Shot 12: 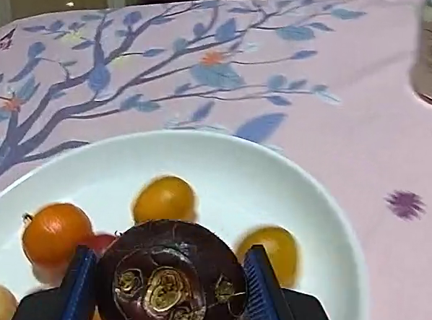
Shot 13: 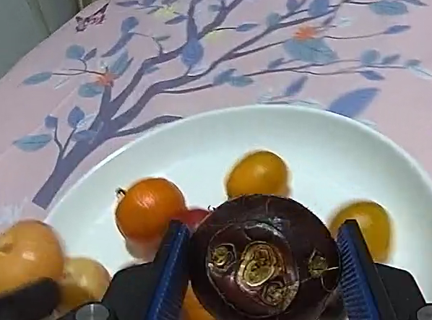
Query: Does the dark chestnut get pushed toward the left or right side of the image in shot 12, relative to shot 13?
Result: left
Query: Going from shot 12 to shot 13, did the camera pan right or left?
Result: left
